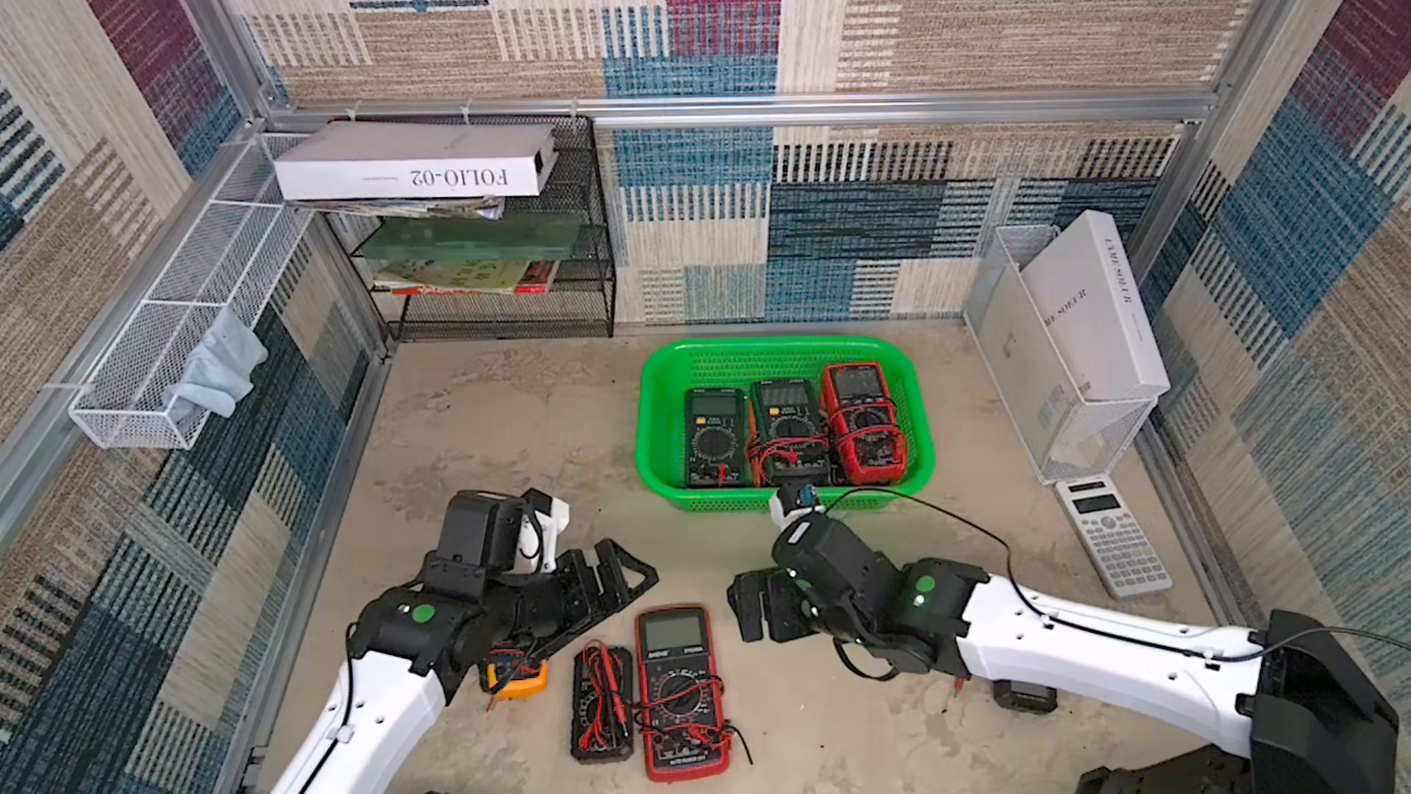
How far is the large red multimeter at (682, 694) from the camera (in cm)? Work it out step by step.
True size ≈ 18.6 cm
Opposite edges: (671, 607), (692, 780)
Size in pixels = √((692 - 671)² + (780 - 607)²) = 174 px
Focal length ≈ 760 px
Distance = focal length × true size / size in pixels = 760 × 18.6 / 174 = 81.2 cm
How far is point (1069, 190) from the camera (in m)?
1.087
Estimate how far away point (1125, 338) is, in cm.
91.3
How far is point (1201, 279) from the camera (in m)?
1.032
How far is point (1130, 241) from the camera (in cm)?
114.0
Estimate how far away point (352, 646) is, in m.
0.525
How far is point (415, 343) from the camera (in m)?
1.250
